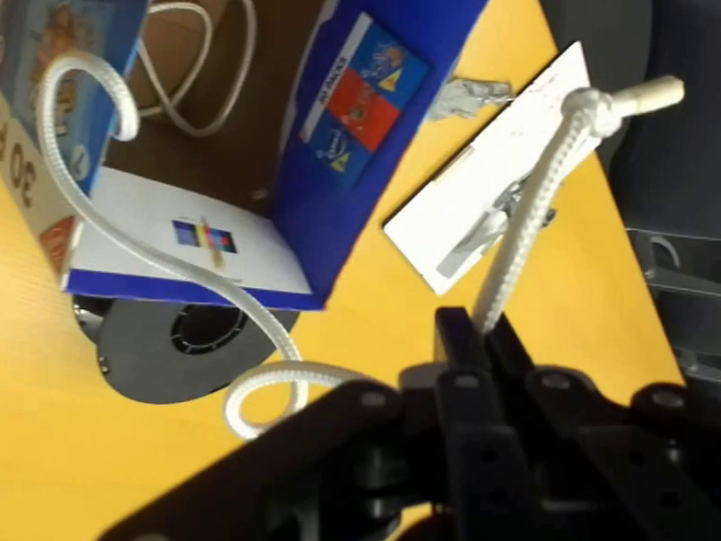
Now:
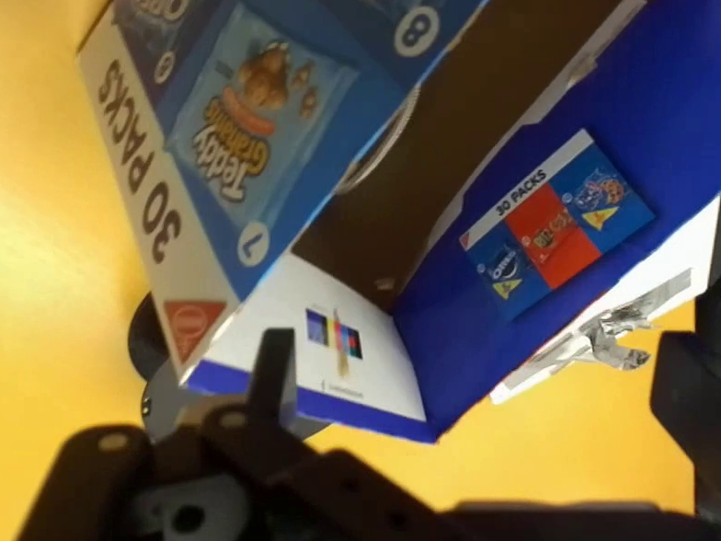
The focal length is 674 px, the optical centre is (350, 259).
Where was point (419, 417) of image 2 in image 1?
[305, 291]
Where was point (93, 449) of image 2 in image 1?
on the gripper
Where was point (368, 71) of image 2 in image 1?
[119, 0]
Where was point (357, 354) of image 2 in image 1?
[231, 250]
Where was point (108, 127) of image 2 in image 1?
out of view
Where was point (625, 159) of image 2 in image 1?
[398, 27]
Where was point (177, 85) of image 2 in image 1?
[9, 60]
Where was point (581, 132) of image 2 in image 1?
[362, 14]
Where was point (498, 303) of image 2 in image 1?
[339, 177]
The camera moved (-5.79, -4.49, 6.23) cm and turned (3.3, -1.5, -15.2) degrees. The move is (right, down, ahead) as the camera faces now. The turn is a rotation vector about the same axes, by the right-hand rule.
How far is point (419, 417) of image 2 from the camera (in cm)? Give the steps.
Same point in image 1: (305, 291)
Lens distortion: small
Without the rotation = (305, 291) rotated by (-3.3, 1.5, 15.2) degrees = (310, 319)
Parallax in x = 310 - 419 = -109 px
Pixels from centre = 310 - 350 = -40 px
Depth = (focal length * move right - pixels from centre * move ahead) / parallax = (674 * (-5.79) - (-40) * 6.23) / (-109) = (-3902.46 - (-249.2)) / (-109) = -3653.26 / (-109) = 33.5 cm
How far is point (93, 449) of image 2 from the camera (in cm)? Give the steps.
Same point in image 1: it moves with the camera, so can't triangulate
Depth: about 10.4 cm
